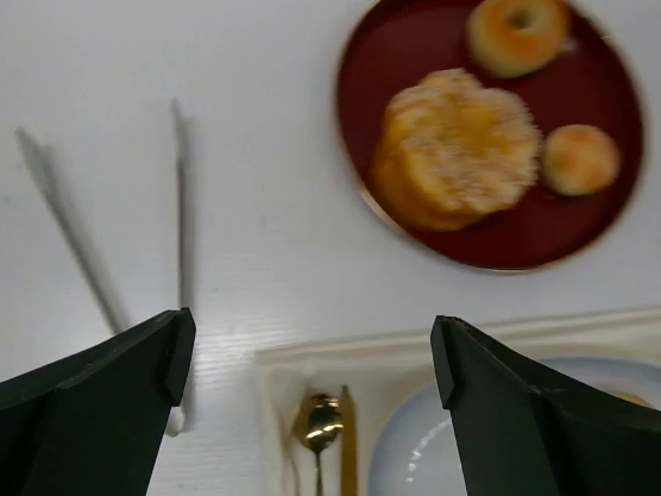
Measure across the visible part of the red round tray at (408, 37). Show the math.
Real size: about 29.0 cm
Edge pixels: (340, 126), (642, 126)
Size in pixels = 642 - 340 = 302 px
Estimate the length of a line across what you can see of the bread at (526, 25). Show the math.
Real size: about 10.0 cm
Edge pixels: (471, 54), (566, 6)
Size in pixels = sqrt((566 - 471)^2 + (54 - 6)^2) = 106 px
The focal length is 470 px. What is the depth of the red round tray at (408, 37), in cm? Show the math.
Depth = focal length * real size / size in pixels = 470 * 29.0 / 302 = 45.1 cm
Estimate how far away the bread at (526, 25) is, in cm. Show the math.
Depth = focal length * real size / size in pixels = 470 * 10.0 / 106 = 44.3 cm
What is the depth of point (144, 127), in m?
0.410
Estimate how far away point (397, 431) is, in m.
0.353
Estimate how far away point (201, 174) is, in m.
0.408
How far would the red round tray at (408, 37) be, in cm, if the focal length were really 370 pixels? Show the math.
Depth = focal length * real size / size in pixels = 370 * 29.0 / 302 = 35.5 cm
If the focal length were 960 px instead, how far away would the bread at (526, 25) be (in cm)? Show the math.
Depth = focal length * real size / size in pixels = 960 * 10.0 / 106 = 90.6 cm
